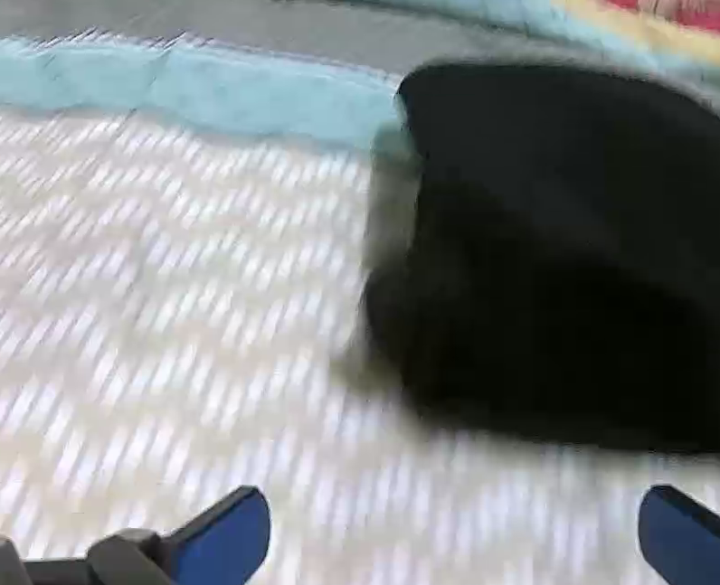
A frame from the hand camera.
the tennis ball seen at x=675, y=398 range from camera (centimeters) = Not in this picture.
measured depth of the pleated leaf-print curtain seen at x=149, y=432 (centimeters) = No pleated leaf-print curtain in this image.
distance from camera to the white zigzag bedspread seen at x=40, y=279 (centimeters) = 23.4
